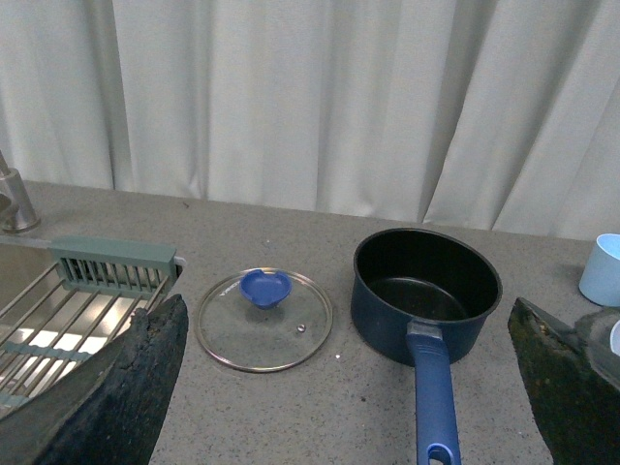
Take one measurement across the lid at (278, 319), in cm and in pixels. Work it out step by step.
Actual size ≈ 16.8 cm
Opposite edges: (197, 319), (331, 319)
Size in the image = 331 - 197 = 134 px
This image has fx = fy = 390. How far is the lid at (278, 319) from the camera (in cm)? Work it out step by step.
Distance = focal length × actual size / size in the image = 390 × 16.8 / 134 = 48.9 cm
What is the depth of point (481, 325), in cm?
41.9
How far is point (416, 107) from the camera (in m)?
0.589
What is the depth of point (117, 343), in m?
0.077
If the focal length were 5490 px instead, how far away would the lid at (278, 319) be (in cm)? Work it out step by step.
Distance = focal length × actual size / size in the image = 5490 × 16.8 / 134 = 688.3 cm
